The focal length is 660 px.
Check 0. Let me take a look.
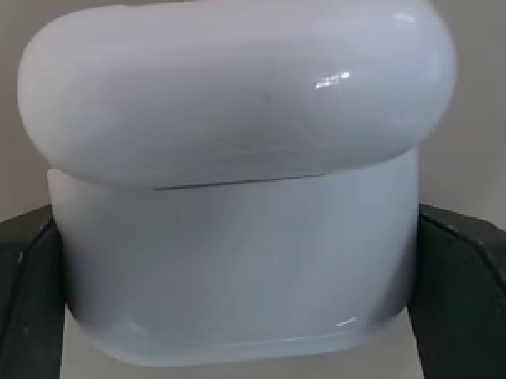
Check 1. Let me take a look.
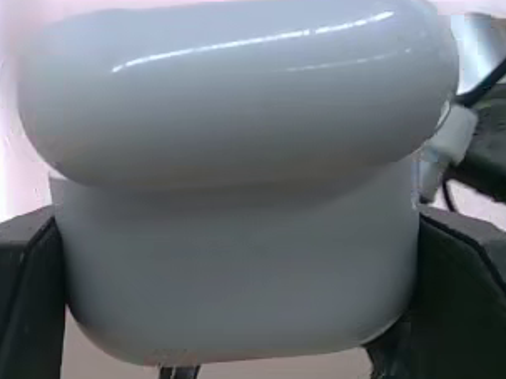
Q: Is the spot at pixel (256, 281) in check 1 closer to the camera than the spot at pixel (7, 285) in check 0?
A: no
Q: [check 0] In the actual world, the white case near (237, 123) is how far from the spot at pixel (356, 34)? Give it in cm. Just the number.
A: 1.6
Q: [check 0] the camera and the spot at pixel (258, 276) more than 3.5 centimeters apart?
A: yes
